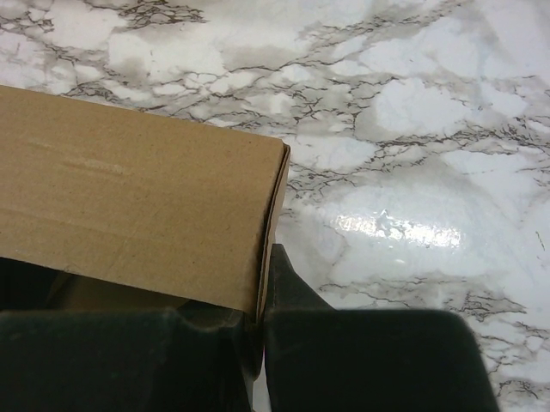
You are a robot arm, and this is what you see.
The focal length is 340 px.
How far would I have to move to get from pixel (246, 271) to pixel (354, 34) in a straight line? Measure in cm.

Roughly 23.1 cm in a straight line.

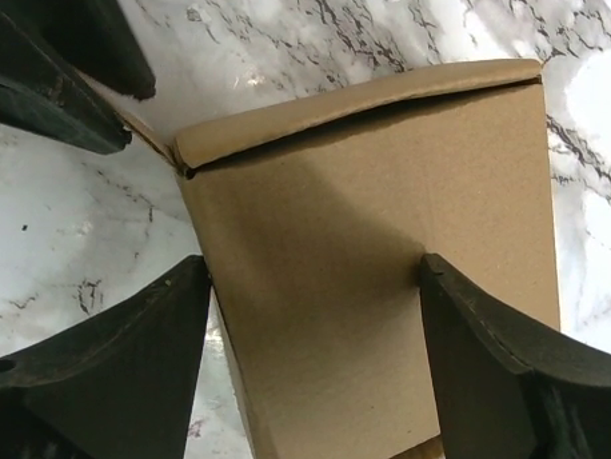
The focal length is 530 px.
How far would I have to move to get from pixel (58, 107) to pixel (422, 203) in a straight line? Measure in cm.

Roughly 8.9 cm in a straight line.

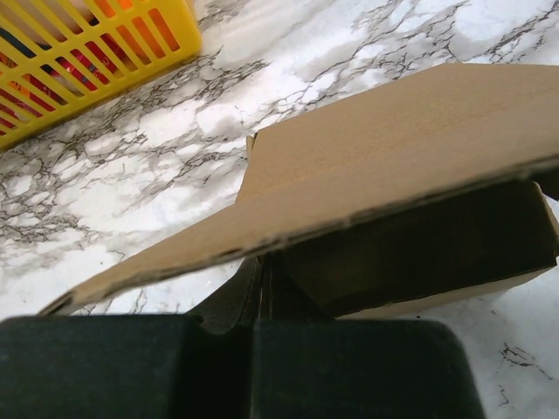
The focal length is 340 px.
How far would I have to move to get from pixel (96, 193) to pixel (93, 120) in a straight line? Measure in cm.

Roughly 8.7 cm in a straight line.

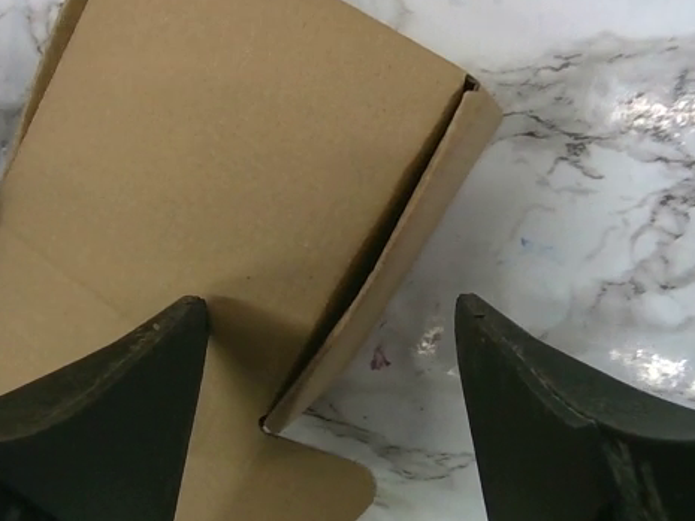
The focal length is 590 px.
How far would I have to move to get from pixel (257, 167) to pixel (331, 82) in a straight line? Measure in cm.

Roughly 2.8 cm in a straight line.

